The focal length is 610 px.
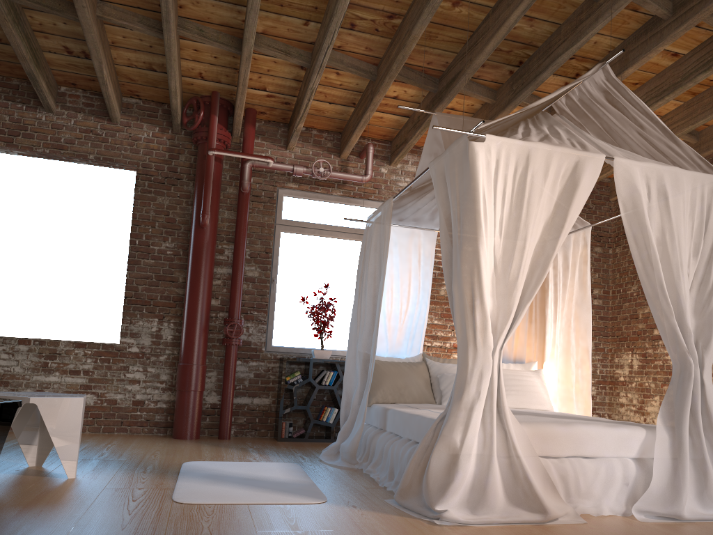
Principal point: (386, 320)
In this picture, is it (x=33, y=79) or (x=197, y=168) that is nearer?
(x=33, y=79)

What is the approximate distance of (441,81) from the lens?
5558 mm

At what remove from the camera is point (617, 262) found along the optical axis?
25.1ft

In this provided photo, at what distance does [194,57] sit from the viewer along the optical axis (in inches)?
214

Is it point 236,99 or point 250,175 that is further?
point 250,175

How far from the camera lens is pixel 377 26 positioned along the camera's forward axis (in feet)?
16.0

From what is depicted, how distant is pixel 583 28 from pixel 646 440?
294 cm

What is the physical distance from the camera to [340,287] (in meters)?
6.83

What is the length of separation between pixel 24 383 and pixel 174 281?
1.66 metres

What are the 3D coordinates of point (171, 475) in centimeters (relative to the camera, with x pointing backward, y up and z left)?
(-399, -101, 140)

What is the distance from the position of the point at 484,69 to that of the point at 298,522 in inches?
167

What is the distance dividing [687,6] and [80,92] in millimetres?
5457

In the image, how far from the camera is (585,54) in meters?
5.15

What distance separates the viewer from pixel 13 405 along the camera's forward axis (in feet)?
10.4

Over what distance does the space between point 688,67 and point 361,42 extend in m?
2.70

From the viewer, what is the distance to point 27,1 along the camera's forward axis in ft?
15.0

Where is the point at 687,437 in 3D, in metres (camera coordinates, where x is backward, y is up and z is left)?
(-3.64, -0.69, -1.79)

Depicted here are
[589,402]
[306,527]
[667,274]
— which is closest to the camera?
[306,527]

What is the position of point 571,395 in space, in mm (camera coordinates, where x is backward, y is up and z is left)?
(-5440, -661, -1635)

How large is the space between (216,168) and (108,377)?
7.60ft

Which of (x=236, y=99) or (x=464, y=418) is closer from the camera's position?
(x=464, y=418)

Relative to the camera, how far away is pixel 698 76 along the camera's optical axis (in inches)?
194

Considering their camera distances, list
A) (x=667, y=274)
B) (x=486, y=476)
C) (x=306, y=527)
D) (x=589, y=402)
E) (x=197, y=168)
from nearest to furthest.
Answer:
1. (x=306, y=527)
2. (x=486, y=476)
3. (x=667, y=274)
4. (x=589, y=402)
5. (x=197, y=168)
